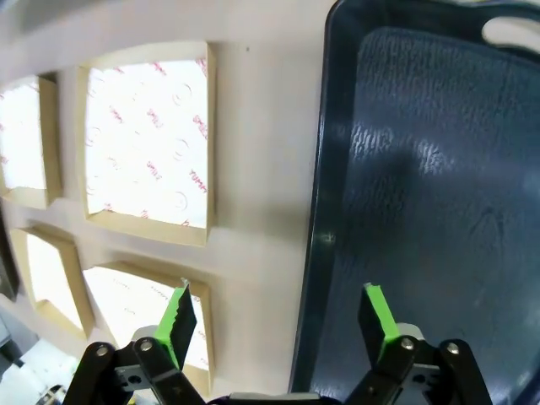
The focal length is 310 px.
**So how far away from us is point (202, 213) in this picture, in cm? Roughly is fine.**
25 cm

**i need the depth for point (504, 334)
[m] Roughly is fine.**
0.20 m

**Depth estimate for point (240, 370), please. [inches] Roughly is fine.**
12 in

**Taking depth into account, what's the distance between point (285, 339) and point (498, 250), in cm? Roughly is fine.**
20 cm

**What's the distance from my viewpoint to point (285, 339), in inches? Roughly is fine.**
11 in

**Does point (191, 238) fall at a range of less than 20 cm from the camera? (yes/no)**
no

